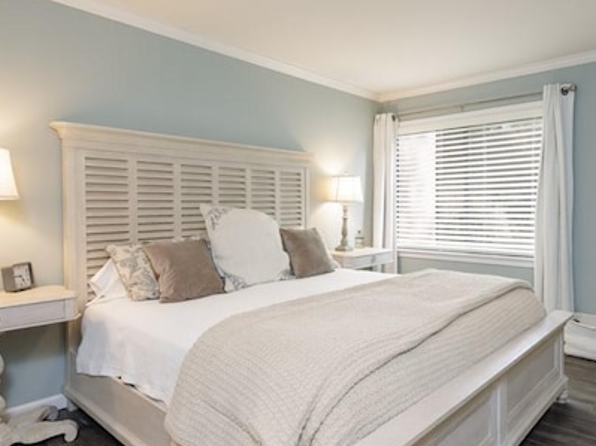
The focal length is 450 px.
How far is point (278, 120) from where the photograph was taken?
156 inches

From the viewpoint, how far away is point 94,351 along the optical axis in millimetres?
2395

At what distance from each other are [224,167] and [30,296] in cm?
157

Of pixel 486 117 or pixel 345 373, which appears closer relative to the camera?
pixel 345 373

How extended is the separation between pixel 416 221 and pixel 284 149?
177cm

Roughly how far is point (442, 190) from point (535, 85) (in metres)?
1.30

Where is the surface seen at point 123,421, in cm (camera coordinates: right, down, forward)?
(-83, 95, 221)

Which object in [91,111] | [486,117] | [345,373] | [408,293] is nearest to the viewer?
[345,373]

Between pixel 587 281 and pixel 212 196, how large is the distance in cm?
314

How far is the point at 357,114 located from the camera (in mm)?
4756

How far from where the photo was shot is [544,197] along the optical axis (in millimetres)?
3703

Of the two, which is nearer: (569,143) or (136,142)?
(136,142)

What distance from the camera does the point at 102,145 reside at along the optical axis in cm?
282

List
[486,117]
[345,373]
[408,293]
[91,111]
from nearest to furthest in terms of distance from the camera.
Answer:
[345,373], [408,293], [91,111], [486,117]

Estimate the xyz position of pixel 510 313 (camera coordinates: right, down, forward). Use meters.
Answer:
(1.10, 0.47, 2.23)

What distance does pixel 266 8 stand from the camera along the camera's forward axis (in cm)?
285

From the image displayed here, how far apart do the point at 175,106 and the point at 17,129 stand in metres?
1.00

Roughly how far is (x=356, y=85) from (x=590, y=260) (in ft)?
9.00

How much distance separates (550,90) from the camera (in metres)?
3.65

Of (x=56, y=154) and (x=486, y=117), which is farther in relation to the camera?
(x=486, y=117)

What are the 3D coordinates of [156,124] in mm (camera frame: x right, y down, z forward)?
(-970, -683, 3168)

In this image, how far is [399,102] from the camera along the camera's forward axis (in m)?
4.86

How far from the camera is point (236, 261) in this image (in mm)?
2842
